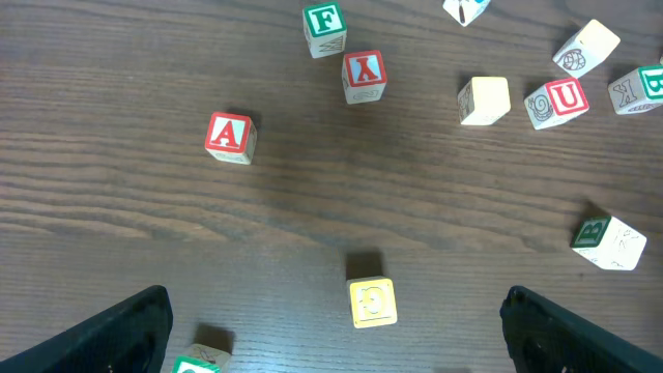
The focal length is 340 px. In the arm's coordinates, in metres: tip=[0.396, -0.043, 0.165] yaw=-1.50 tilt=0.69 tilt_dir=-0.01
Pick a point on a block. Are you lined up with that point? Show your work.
Block: at (591, 46)
Where the gripper would land if lowered straight down: (316, 280)
Error right in the image ≈ 0.225 m
Error up in the image ≈ 0.195 m
Image right, in the arm's axes = (cos(yaw), sin(yaw)) = (cos(-1.50), sin(-1.50)) = (0.071, -0.997)
Image up, in the arm's axes = (-sin(yaw), cos(yaw)) = (0.997, 0.071)
Move = error right × image right + error up × image up = 0.225 × (0.071, -0.997) + 0.195 × (0.997, 0.071) = (0.210, -0.210) m
Goal = tip + move = (0.396, -0.043) + (0.210, -0.210) = (0.606, -0.253) m
Length of the move = √(0.210² + (-0.210)²) = 0.297 m
Lined up (within 0.02 m)? 0.297 ≥ 0.02, so no
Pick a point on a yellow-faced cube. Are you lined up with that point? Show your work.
Yellow-faced cube: at (369, 290)
Where the gripper would land if lowered straight down: (316, 280)
Error right in the image ≈ 0.036 m
Error up in the image ≈ -0.005 m
Image right, in the arm's axes = (cos(yaw), sin(yaw)) = (cos(-1.50), sin(-1.50)) = (0.071, -0.997)
Image up, in the arm's axes = (-sin(yaw), cos(yaw)) = (0.997, 0.071)
Move = error right × image right + error up × image up = 0.036 × (0.071, -0.997) + (-0.005) × (0.997, 0.071) = (-0.002, -0.036) m
Goal = tip + move = (0.396, -0.043) + (-0.002, -0.036) = (0.394, -0.079) m
Length of the move = √((-0.002)² + (-0.036)²) = 0.036 m
Lined up (within 0.02 m)? 0.036 ≥ 0.02, so no
